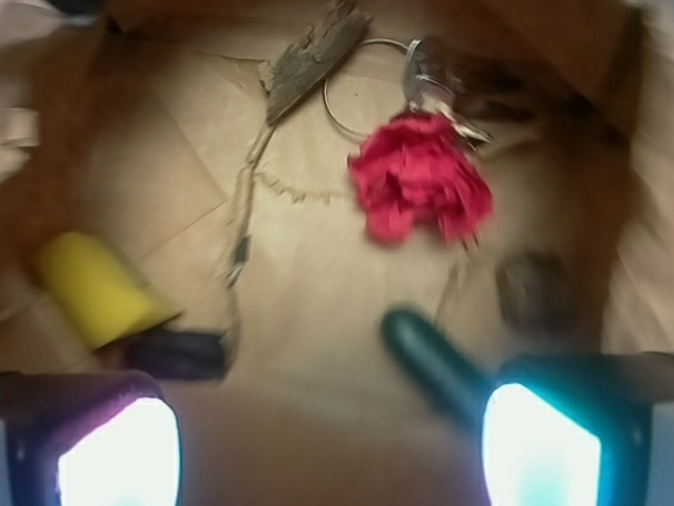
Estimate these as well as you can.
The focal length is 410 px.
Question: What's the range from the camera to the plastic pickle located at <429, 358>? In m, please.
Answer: 0.183 m, roughly.

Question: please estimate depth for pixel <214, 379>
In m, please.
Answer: It's about 0.196 m away.

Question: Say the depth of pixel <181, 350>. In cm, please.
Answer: About 19.5 cm.

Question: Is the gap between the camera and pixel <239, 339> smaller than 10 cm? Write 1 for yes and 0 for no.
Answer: 0

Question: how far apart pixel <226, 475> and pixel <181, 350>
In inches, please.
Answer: roughly 2.6 in

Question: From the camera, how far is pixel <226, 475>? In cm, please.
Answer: Estimated at 19.4 cm.

